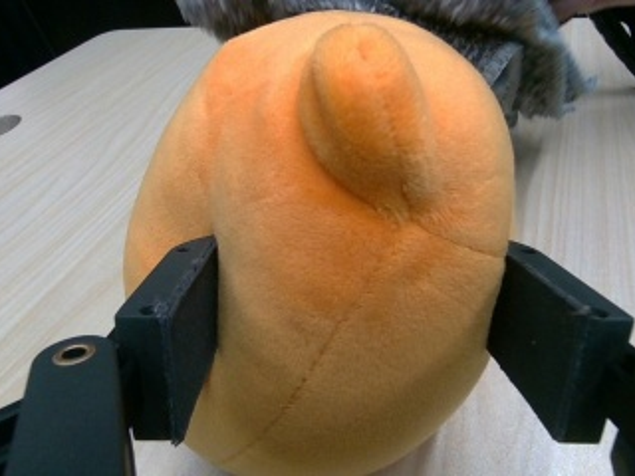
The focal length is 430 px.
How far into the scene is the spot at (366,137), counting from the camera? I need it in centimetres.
About 7.0 cm.
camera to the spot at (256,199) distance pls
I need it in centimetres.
About 7.8 cm.
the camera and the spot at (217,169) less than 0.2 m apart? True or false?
True.
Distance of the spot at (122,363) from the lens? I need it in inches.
About 2.6 in.
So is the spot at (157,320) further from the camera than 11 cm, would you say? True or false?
False.
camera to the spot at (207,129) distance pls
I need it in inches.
About 3.5 in.
